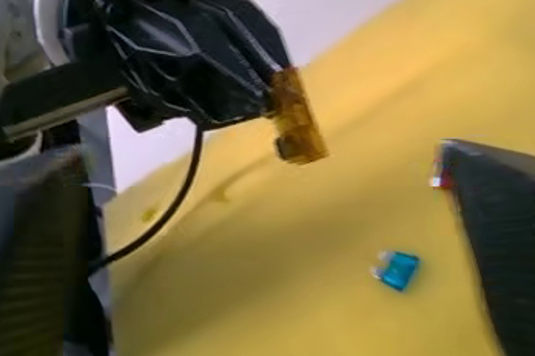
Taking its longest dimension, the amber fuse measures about 20 mm.
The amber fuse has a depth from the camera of 123 mm.
